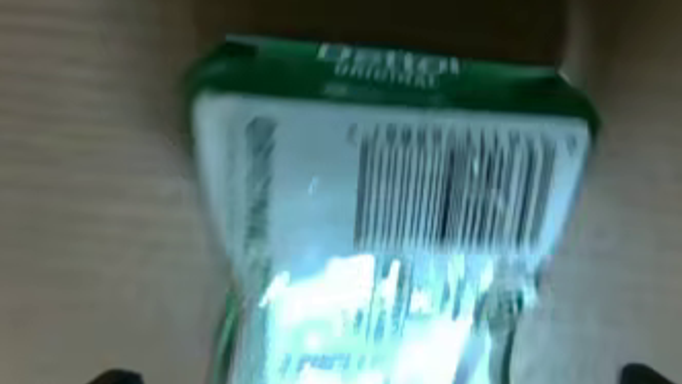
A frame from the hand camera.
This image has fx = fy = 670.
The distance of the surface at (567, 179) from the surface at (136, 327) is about 9.4 cm.
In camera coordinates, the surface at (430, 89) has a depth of 8.4 cm.
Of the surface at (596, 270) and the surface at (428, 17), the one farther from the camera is the surface at (596, 270).
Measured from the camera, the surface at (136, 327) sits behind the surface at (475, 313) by 4.9 cm.
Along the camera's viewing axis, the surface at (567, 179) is 8.4 cm out.
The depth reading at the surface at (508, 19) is 10.1 cm.
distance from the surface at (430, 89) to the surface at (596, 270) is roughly 6.0 cm
